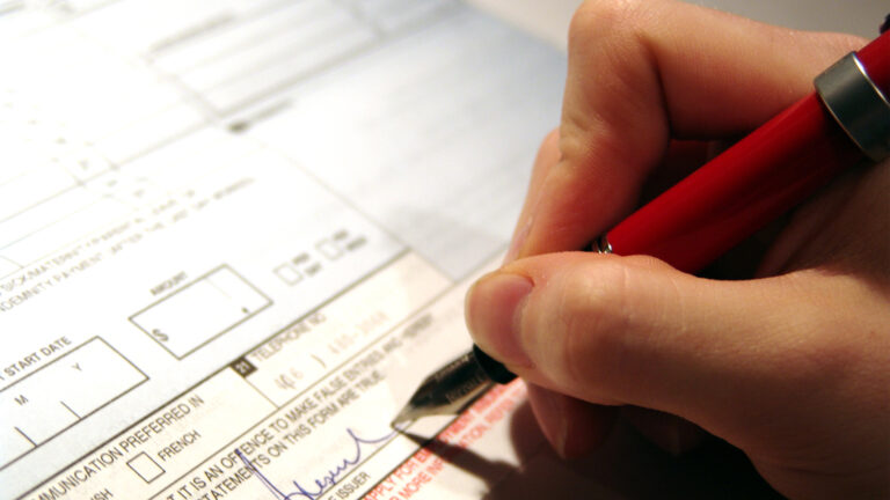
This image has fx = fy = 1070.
Operator: In this image, is the pen barrel narrower than 0.026 meters? Return a boolean.
Robot: true
Operator: camera to the pen barrel distance pls
Reply in plain English.
Robot: Relative to the camera, the pen barrel sits at a depth of 0.178 meters.
